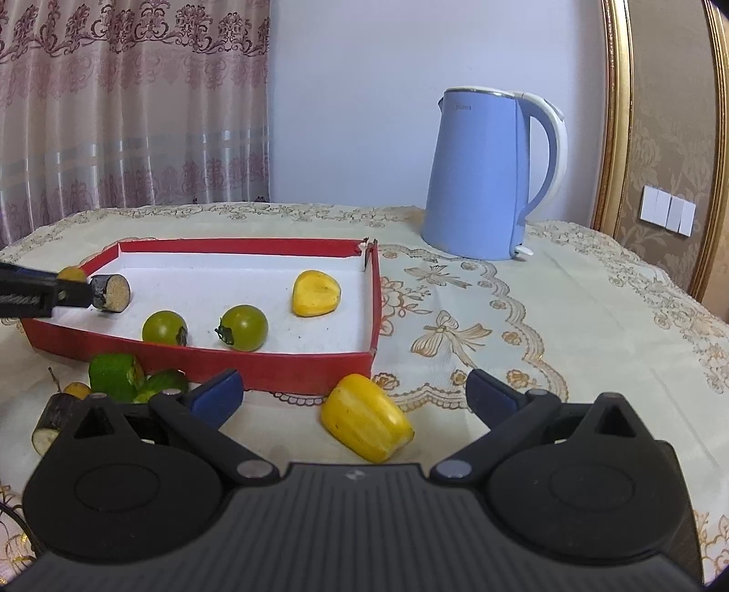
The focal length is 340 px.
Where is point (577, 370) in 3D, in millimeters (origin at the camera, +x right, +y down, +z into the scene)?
(174, 63, 220)

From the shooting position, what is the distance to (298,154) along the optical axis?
125.6 centimetres

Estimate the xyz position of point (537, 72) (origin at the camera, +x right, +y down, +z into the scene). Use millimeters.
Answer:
(517, -617, 714)

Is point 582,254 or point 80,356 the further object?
point 582,254

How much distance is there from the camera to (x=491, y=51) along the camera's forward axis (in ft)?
2.510

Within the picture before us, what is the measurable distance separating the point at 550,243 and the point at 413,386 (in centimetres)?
44.1

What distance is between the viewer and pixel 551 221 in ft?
2.185

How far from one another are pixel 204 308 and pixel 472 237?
0.329m

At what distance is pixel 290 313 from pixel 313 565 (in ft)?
0.829

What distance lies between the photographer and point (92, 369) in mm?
159

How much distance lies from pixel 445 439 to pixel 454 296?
174mm

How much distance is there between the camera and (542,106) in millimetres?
322

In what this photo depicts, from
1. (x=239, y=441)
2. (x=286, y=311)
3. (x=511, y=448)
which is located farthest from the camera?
(x=286, y=311)

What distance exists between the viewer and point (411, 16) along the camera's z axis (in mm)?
837

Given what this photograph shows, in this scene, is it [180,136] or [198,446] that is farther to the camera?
[180,136]

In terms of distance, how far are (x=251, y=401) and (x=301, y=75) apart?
1.287 m

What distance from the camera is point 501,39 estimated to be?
2.389 feet

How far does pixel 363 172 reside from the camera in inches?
46.03

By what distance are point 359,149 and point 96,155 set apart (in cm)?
89.2

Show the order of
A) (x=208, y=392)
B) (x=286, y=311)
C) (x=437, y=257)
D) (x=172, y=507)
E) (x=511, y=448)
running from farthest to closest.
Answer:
(x=437, y=257), (x=286, y=311), (x=208, y=392), (x=511, y=448), (x=172, y=507)

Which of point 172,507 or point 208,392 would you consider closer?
point 172,507

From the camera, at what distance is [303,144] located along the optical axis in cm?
122.8

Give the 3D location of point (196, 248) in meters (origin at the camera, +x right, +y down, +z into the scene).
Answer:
(-0.179, -0.046, 0.351)
